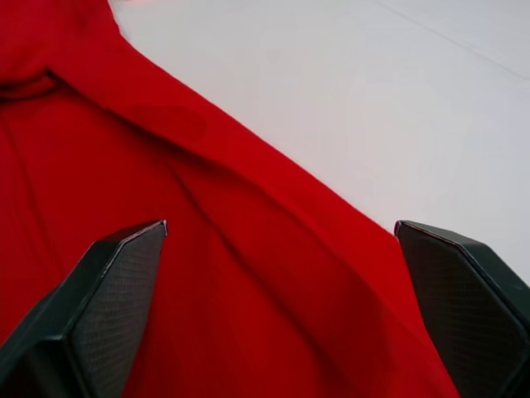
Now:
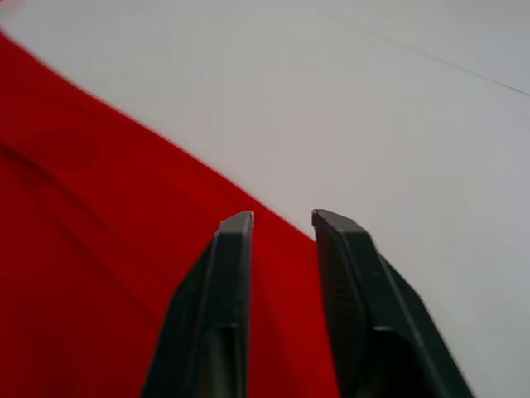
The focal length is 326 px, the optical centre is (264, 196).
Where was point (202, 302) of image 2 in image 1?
on the gripper
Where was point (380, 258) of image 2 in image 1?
on the gripper
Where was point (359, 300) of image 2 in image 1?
on the gripper
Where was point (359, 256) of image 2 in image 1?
on the gripper
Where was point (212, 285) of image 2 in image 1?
on the gripper
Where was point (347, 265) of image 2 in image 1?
on the gripper
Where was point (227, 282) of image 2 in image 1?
on the gripper
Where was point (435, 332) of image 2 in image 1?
on the gripper
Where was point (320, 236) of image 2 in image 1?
on the gripper
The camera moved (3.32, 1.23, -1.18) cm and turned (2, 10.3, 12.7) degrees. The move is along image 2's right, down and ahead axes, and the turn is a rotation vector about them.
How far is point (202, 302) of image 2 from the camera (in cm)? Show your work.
Match in image 1: it moves with the camera, so can't triangulate
Depth by eye ≈ 6.1 cm
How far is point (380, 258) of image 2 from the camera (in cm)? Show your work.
Match in image 1: it moves with the camera, so can't triangulate
Depth by eye ≈ 6.7 cm
